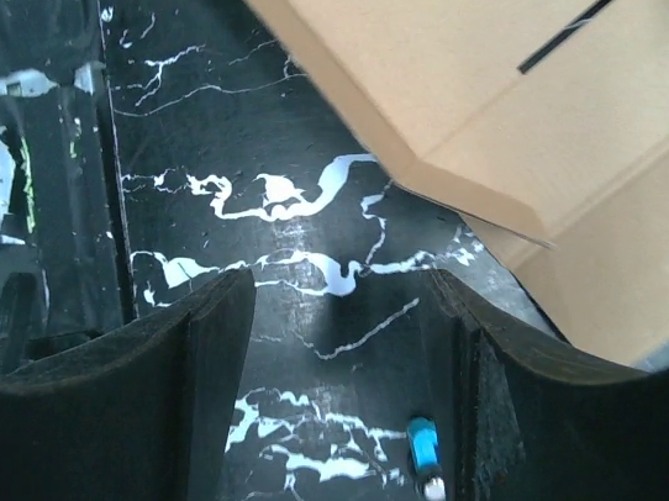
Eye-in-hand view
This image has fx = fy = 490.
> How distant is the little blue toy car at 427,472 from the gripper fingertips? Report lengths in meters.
0.10m from the fingertips.
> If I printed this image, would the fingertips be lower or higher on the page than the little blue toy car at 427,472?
The fingertips are higher in the image.
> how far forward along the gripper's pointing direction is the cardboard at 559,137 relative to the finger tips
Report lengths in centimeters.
8cm more.
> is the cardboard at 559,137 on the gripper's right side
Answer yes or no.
yes
